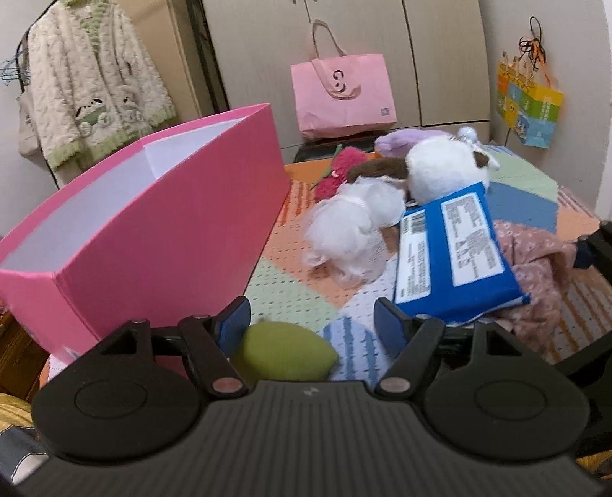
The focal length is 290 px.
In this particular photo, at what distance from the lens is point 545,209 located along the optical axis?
21.7 centimetres

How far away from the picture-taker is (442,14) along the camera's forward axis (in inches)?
28.73

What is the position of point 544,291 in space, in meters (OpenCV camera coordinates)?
(0.124, 0.029, 0.110)

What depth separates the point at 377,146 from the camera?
281 millimetres

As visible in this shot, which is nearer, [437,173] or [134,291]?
[134,291]

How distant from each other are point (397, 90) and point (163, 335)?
107.1cm

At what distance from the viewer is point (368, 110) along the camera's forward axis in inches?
32.23

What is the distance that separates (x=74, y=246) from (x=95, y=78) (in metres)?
0.773

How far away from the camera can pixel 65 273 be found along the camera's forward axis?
0.072 m

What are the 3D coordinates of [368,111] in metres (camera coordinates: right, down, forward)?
(0.185, -0.391, 0.819)

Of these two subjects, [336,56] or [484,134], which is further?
[484,134]

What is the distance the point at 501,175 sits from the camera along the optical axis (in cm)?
28.7

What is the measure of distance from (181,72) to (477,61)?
1181 mm

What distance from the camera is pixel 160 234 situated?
0.126 metres

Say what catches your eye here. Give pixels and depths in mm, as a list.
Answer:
- open pink box (161, 214): 127 mm
- desk (291, 302): 195 mm

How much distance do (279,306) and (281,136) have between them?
914 millimetres

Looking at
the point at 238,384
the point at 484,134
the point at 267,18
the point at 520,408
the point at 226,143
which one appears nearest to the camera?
the point at 520,408

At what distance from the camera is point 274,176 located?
0.292 metres
